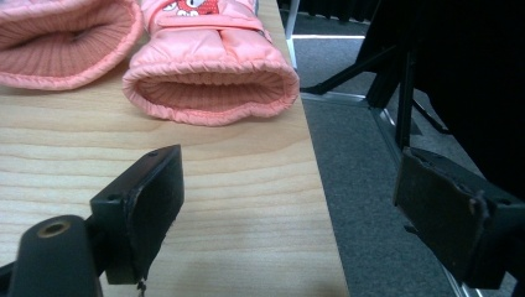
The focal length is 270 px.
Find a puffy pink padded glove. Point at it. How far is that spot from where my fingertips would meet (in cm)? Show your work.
Where the fingertips would meet: pixel (283, 163), depth ≈ 11.2 cm
Puffy pink padded glove: pixel (211, 77), depth ≈ 15.0 cm
Ahead = object depth − fingertip depth = 15.0 − 11.2 = 3.8 cm
Right of the fingertips ≈ -3.7 cm
Down from the fingertips ≈ -4.6 cm
Total distance = √(ahead² + right² + down²) = √(3.8² + (-3.7)² + (-4.6)²) = 7.0 cm
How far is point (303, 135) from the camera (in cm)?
17.9
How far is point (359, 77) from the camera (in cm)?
146.3
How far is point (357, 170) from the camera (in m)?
1.001
